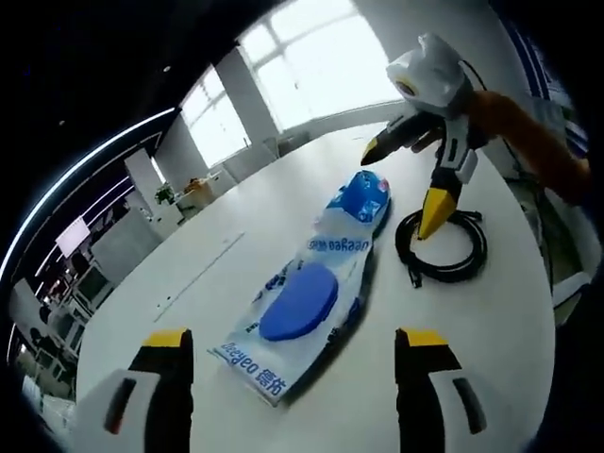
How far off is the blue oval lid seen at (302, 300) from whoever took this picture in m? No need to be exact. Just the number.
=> 0.22
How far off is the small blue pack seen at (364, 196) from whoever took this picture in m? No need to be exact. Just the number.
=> 0.31
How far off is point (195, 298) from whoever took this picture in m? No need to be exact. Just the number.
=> 0.32
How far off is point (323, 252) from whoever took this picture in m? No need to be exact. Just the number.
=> 0.28
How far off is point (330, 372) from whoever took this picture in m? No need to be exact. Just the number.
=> 0.15
